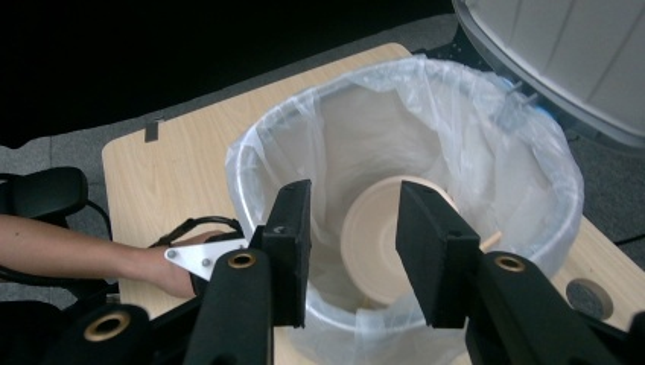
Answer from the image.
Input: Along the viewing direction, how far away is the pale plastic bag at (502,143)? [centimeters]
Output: Depth: 24.2 centimeters.
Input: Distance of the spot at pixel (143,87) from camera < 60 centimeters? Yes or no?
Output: no
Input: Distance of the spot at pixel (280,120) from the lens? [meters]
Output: It's 0.247 meters away.
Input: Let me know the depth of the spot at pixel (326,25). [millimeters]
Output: 1363 millimeters.
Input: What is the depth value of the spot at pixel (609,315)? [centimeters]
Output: 38.2 centimeters or so.
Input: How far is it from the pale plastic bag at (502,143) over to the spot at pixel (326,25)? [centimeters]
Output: Estimated: 128.7 centimeters.
